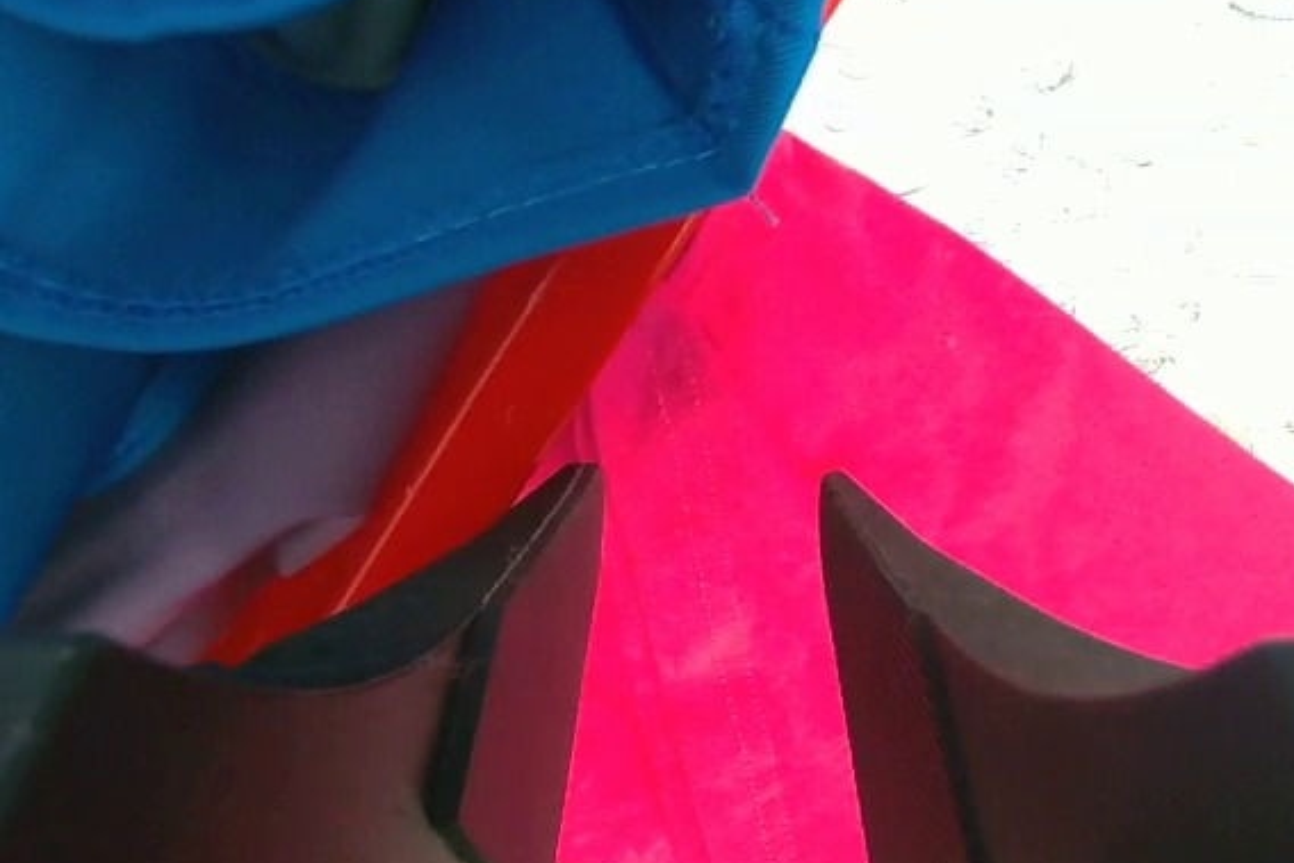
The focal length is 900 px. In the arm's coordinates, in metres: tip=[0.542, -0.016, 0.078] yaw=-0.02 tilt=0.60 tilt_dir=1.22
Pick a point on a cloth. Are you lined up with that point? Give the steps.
Cloth: at (828, 333)
Where the gripper would land if lowered vertically: (658, 396)
Error right in the image ~ 0.039 m
Error up in the image ~ 0.011 m
Image right, in the arm's axes = (cos(yaw), sin(yaw)) = (cos(-0.02), sin(-0.02)) = (1.000, -0.020)
Image up, in the arm's axes = (-sin(yaw), cos(yaw)) = (0.020, 1.000)
Move = error right * image right + error up * image up = 0.039 * (1.000, -0.020) + 0.011 * (0.020, 1.000) = (0.039, 0.010) m
Goal = tip + move = (0.542, -0.016) + (0.039, 0.010) = (0.581, -0.006) m
Length of the move = sqrt(0.039**2 + 0.010**2) = 0.040 m
Lined up (within 0.02 m)? 0.040 >= 0.02, so no
